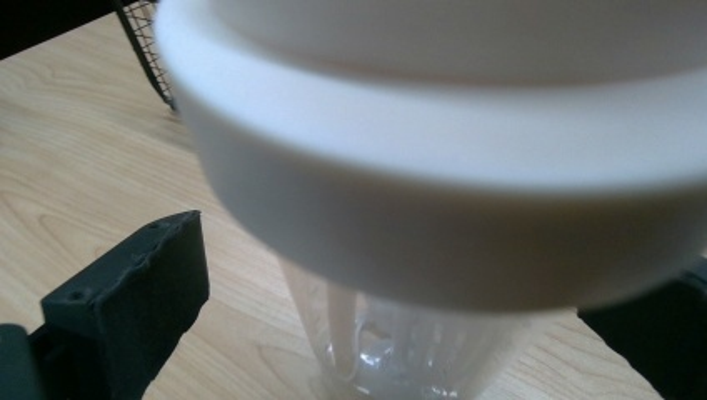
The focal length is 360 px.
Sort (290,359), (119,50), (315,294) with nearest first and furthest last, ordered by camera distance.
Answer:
(290,359) < (315,294) < (119,50)

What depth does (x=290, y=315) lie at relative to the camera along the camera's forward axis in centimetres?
19.3

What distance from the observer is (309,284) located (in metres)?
0.203

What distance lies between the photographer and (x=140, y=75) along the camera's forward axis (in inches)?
14.30

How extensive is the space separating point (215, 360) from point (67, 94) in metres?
0.321

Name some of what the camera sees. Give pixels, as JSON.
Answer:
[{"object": "smooth white lid", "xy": [467, 159]}]

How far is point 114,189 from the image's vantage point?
0.259 meters

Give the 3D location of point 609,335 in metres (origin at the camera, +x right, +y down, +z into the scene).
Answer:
(0.051, 0.027, 0.072)

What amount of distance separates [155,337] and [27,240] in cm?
23.9

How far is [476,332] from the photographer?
0.598ft

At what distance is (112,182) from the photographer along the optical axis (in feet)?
0.864

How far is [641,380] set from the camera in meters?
0.166

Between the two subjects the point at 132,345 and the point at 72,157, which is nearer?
the point at 132,345

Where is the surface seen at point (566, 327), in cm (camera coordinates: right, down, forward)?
(10.8, 6.5, 18.3)

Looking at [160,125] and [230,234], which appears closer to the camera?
[230,234]

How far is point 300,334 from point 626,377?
0.155m

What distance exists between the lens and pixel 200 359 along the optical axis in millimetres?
179
